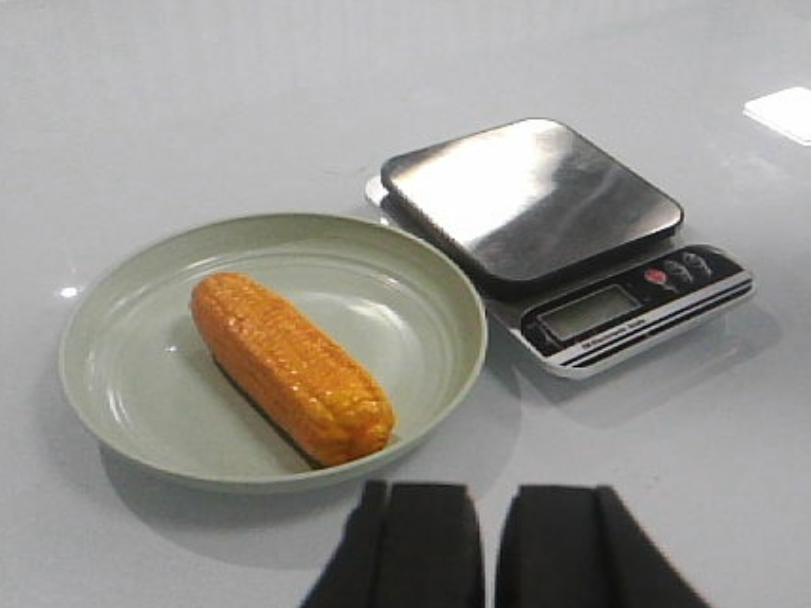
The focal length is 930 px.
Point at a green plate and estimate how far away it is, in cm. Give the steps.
Pixel: (143, 383)
Edges: (59, 353), (484, 353)
Apparent span = 484 - 59 = 425 px
Actual span ≈ 19.0 cm
Distance from the camera = focal length * actual span / apparent span = 930 * 19.0 / 425 = 41.6 cm
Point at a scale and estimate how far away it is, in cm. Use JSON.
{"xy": [559, 233], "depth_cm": 50.3}
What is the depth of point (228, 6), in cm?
81.5
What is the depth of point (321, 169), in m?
0.615
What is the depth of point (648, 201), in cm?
53.5
